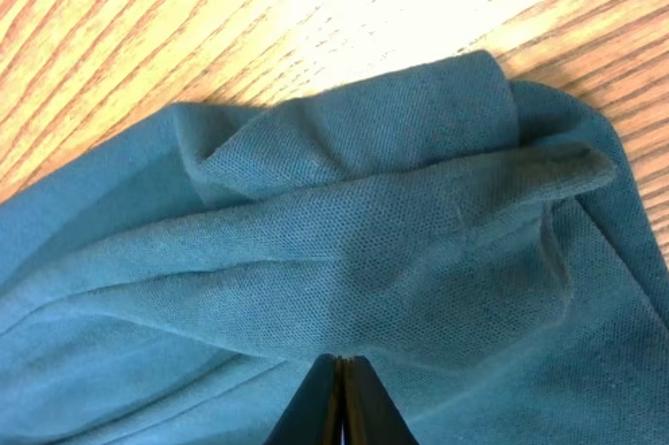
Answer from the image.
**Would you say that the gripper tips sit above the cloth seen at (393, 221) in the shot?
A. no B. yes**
A

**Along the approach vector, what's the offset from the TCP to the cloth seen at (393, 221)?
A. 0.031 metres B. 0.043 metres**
B

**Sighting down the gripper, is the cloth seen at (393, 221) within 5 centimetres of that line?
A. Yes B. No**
A

